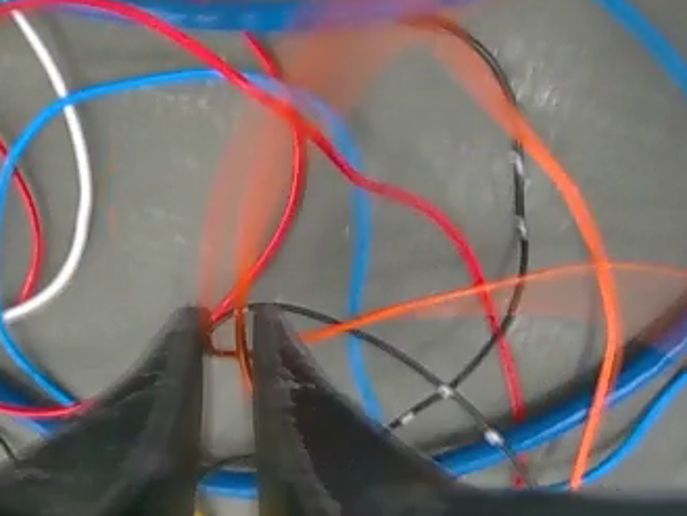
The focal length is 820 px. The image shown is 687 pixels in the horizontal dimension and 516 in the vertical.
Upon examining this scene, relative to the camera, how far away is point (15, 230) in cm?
17.7

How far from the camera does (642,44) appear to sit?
0.523 feet

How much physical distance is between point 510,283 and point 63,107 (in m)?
0.101

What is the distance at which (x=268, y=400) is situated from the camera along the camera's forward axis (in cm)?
9.9

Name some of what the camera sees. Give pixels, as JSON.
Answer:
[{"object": "thin orange wire", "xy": [458, 295]}]

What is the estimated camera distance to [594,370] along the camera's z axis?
0.185m

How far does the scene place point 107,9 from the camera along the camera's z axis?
15.5 centimetres

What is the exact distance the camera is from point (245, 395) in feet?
0.623

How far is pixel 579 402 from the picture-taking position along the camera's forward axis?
186mm

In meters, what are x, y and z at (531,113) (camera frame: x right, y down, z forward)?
(0.037, -0.028, 0.165)

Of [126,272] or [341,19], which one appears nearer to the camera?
[341,19]

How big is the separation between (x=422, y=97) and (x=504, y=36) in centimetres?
1.9

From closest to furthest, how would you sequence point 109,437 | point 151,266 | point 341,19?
point 109,437 < point 341,19 < point 151,266

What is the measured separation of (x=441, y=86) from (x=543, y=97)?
2.0cm

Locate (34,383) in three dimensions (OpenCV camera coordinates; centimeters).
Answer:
(-7.4, 3.0, 19.1)

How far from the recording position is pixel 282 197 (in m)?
0.173

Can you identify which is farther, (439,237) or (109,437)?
(439,237)
